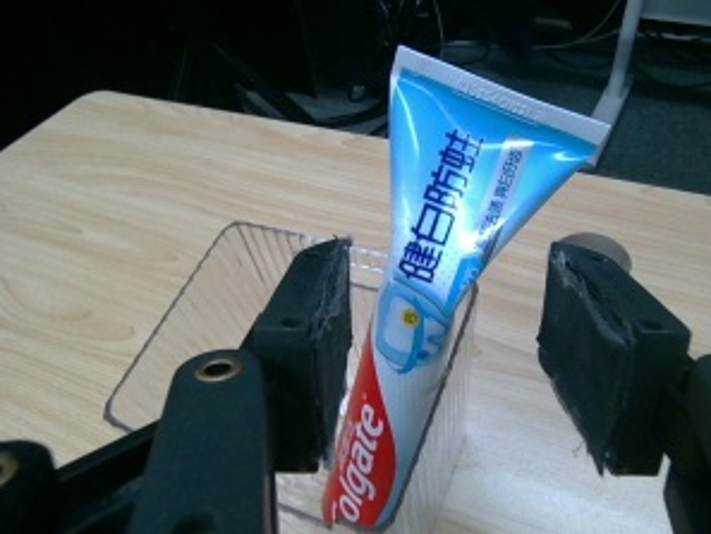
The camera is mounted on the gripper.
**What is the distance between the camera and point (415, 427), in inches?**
About 6.4 inches.

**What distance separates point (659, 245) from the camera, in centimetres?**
About 31.7 centimetres.

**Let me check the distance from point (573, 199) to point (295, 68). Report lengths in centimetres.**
About 125.7 centimetres.

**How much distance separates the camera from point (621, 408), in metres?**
About 0.071 metres.

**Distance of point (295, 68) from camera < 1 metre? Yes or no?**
No.

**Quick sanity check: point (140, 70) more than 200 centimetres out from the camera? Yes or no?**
No.

